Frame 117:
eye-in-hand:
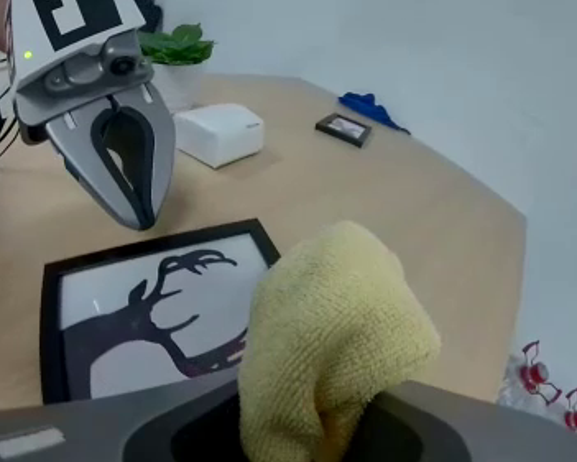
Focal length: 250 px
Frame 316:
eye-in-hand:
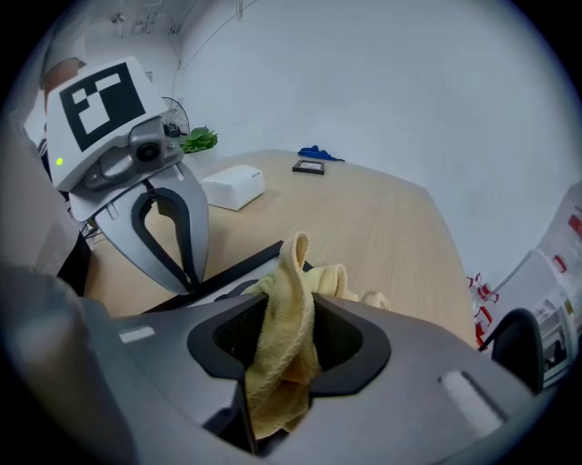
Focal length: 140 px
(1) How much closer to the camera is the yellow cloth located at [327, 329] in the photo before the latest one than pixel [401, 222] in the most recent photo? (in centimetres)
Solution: 17.7 cm
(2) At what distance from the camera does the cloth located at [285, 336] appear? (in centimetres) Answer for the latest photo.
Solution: 8.1 cm
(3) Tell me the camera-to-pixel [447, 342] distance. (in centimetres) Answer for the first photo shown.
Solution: 20.7 cm
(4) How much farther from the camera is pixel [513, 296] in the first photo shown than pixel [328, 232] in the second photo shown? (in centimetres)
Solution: 7.1 cm
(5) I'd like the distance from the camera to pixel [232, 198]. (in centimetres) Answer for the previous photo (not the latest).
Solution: 30.0 cm
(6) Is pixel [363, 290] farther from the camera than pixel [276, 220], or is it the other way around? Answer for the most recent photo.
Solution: Pixel [276, 220]
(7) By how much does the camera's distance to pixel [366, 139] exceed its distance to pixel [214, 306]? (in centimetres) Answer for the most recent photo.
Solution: 49.0 cm
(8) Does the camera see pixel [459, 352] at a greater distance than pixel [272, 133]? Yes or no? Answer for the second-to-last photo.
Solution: No
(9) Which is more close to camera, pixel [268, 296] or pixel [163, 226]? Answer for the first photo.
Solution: Pixel [268, 296]
